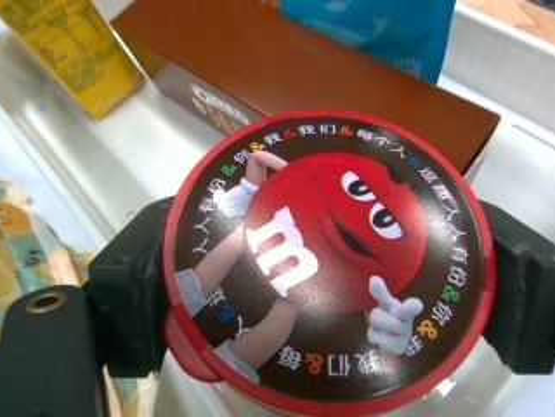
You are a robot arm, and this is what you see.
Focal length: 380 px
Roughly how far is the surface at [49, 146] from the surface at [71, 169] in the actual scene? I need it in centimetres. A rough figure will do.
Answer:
The distance from the surface at [49, 146] to the surface at [71, 169] is 3 centimetres.
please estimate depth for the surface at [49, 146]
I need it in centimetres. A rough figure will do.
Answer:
The distance between the lens and the surface at [49, 146] is 24 centimetres.
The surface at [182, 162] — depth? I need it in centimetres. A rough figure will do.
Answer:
The camera is separated from the surface at [182, 162] by 22 centimetres.
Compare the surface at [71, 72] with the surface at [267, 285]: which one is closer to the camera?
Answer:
Out of the surface at [71, 72] and the surface at [267, 285], closest to the camera is the surface at [267, 285].
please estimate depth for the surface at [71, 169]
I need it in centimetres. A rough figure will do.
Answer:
The distance from the camera to the surface at [71, 169] comes out to 23 centimetres.
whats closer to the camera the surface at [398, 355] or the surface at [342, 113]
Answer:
Between the surface at [398, 355] and the surface at [342, 113], the one that comes first in depth is the surface at [398, 355].
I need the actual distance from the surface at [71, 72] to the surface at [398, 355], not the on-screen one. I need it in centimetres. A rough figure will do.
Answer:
The vector from the surface at [71, 72] to the surface at [398, 355] has a length of 22 centimetres.
